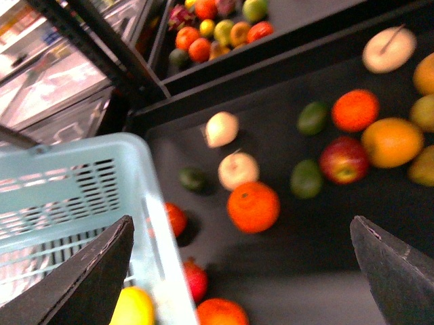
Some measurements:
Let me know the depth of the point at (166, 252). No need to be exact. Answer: 276 mm.
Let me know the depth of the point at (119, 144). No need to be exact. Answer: 339 mm.
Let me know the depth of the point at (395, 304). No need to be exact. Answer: 78 mm.
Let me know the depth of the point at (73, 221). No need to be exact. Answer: 429 mm.
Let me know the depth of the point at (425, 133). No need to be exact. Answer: 482 mm.
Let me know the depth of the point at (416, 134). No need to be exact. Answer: 448 mm.
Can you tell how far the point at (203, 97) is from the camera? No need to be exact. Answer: 786 mm.
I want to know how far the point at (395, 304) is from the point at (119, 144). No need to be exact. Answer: 321 mm.
